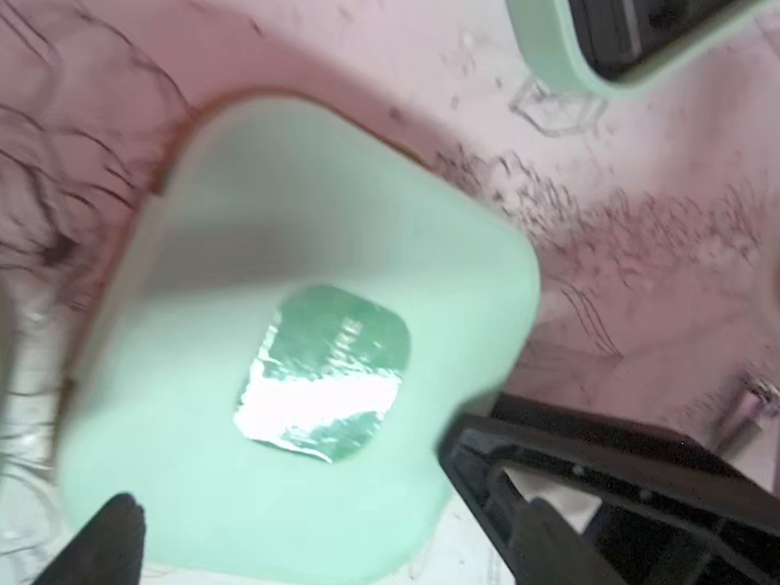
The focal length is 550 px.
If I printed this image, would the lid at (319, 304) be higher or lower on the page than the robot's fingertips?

higher

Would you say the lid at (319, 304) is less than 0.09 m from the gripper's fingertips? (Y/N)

Y

